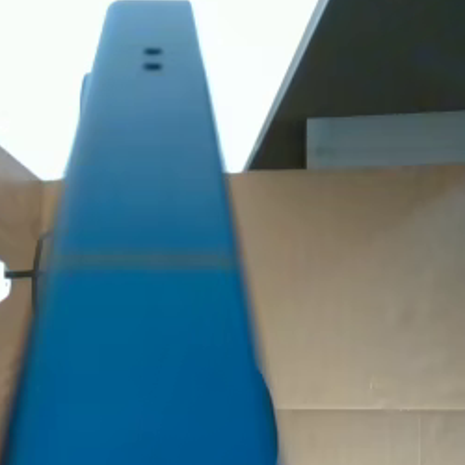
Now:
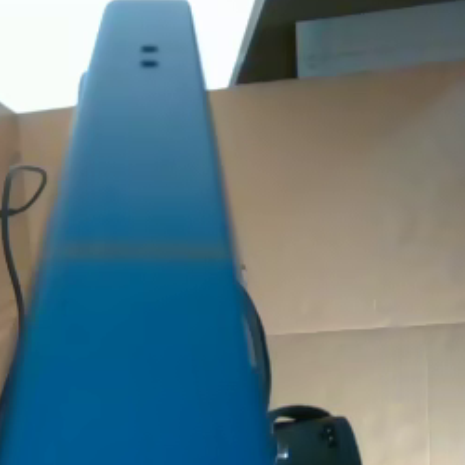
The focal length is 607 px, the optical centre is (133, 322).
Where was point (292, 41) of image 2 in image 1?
[303, 136]
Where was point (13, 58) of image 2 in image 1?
[48, 133]
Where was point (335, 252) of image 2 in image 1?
[336, 333]
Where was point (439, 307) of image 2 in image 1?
[434, 394]
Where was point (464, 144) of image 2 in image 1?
[460, 241]
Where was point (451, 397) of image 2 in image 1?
out of view
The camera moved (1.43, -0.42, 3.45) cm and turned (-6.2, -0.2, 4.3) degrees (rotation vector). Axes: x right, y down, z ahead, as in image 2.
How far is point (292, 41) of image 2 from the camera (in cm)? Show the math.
In image 1: (303, 136)
Lens distortion: small
With the camera's turn undone = (303, 136) rotated by (6.2, 0.2, -4.3) degrees = (295, 48)
Shift in y = 48 − 41 = 7 px, too small to triangulate
Estimated depth ≈ 246.0 cm
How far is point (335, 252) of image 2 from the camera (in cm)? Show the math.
In image 1: (336, 333)
Lens distortion: small
With the camera's turn undone = (336, 333) rotated by (6.2, 0.2, -4.3) degrees = (337, 252)
Shift in x = 337 − 335 = 2 px, too small to triangulate
Estimated depth ≈ 96.5 cm
